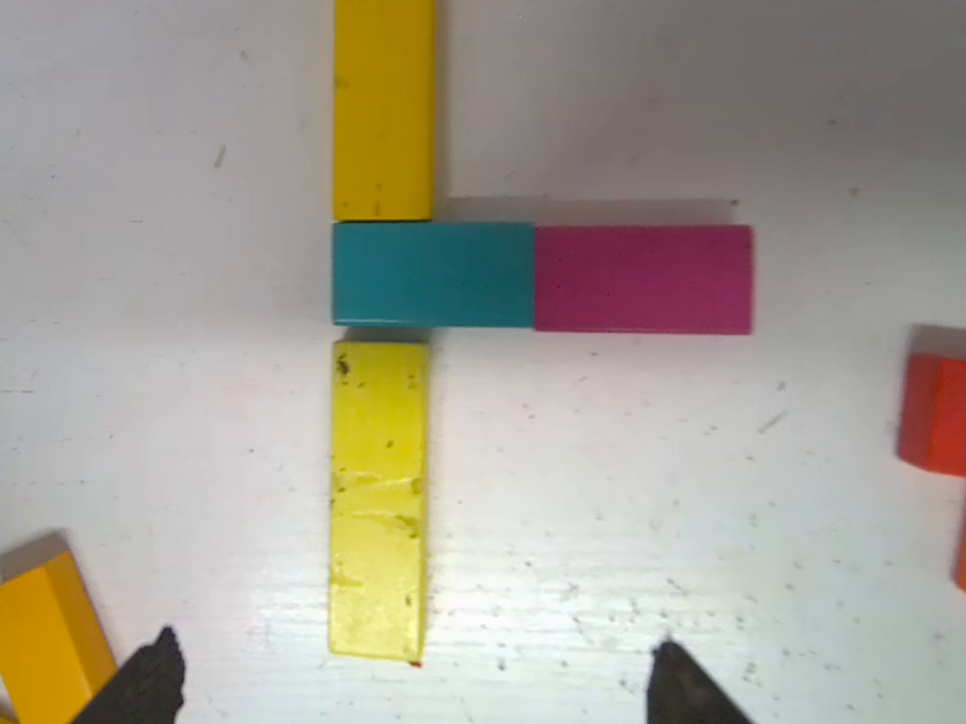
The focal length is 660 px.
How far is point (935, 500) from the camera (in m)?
0.191
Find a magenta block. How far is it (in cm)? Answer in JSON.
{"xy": [643, 279], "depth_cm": 18.5}
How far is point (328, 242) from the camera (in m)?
0.212
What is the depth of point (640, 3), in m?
0.198
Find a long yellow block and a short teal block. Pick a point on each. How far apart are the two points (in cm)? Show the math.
Long yellow block: pixel (384, 59), depth: about 19.4 cm
Short teal block: pixel (431, 276), depth: about 19.3 cm
Gap across the image: about 6.1 cm
Depth gap = 19.4 - 19.3 = 0.1 cm
Straight-line distance = sqrt(gap across the image^2 + depth gap^2) = sqrt(6.1^2 + 0.1^2) = 6.1 cm
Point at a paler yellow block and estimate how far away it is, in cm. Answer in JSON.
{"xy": [378, 500], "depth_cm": 19.7}
